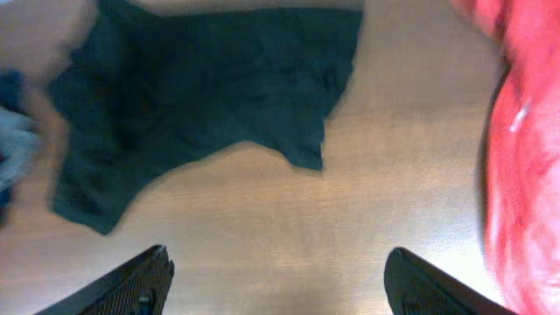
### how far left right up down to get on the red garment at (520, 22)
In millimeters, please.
The lateral and vertical move bringing the gripper in line with the red garment is 281 millimeters to the right and 78 millimeters up.

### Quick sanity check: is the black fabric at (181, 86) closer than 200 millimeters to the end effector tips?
Nope

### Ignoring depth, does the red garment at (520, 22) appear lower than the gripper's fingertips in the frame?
Nope.

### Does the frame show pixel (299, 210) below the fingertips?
Nope.

